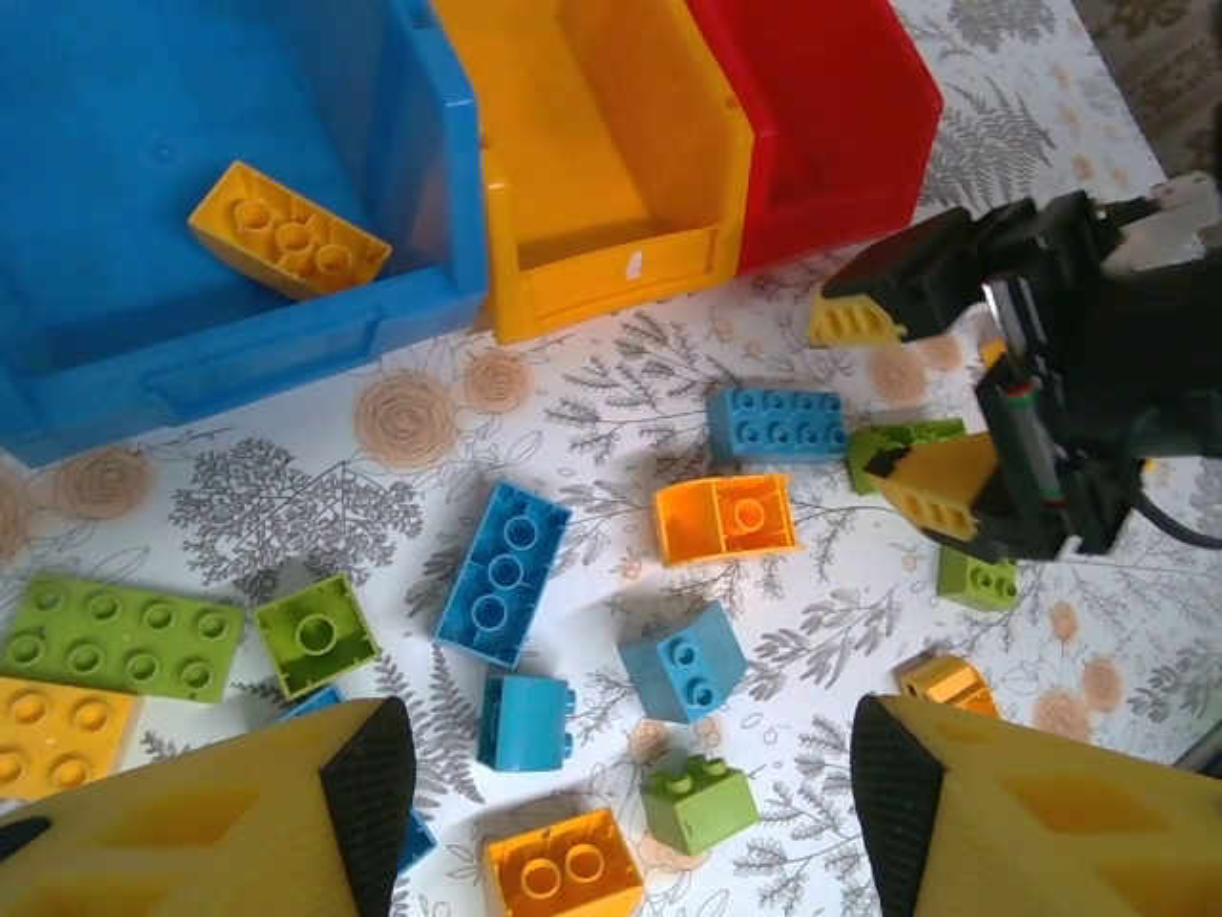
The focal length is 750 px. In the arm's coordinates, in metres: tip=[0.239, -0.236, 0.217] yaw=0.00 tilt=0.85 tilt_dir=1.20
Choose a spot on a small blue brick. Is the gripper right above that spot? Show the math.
Small blue brick: at (682, 661)
Where the gripper would land: (419, 719)
Offset right in the picture: about 0.088 m
Offset up in the picture: about 0.019 m
Picture right, in the arm's axes = (cos(yaw), sin(yaw)) = (cos(0.00), sin(0.00)) = (1.000, 0.000)
Picture up, in the arm's axes = (-sin(yaw), cos(yaw)) = (0.000, 1.000)
Move = offset right * picture right + offset up * picture up = 0.088 * (1.000, 0.000) + 0.019 * (0.000, 1.000) = (0.088, 0.019) m
Target = tip + move = (0.239, -0.236) + (0.088, 0.019) = (0.327, -0.217) m
Distance to move = sqrt(0.088^2 + 0.019^2) = 0.090 m
Lined up (within 0.02 m)? 0.090 >= 0.02, so no
